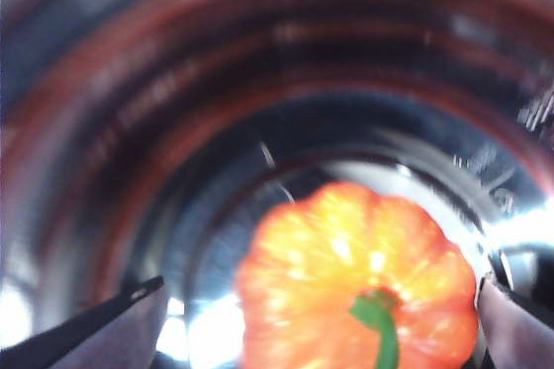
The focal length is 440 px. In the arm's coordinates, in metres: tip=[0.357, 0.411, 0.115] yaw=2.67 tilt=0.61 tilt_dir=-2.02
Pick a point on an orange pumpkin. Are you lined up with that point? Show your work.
Orange pumpkin: at (346, 353)
Going straight down, the gripper lands at: (324, 288)
Error right in the picture ≈ 0.005 m
Error up in the picture ≈ -0.017 m
Picture right, in the arm's axes = (cos(yaw), sin(yaw)) = (cos(2.67), sin(2.67)) = (-0.891, 0.454)
Picture up, in the arm's axes = (-sin(yaw), cos(yaw)) = (-0.454, -0.891)
Move = error right · picture right + error up · picture up = 0.005 · (-0.891, 0.454) + (-0.017) · (-0.454, -0.891) = (0.003, 0.017) m
Target = tip + move = (0.357, 0.411) + (0.003, 0.017) = (0.360, 0.428) m
Distance to move = √(0.003² + 0.017²) = 0.017 m
Lined up (within 0.02 m)? 0.017 < 0.02, so yes
